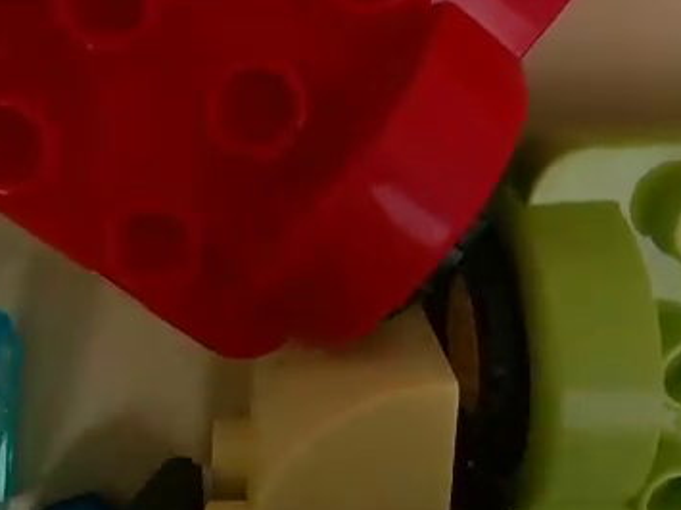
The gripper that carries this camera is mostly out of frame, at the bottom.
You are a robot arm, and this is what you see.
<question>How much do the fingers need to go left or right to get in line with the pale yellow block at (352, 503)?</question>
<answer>right by 0.4 cm</answer>
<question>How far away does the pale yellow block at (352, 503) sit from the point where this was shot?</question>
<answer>around 7.1 cm</answer>
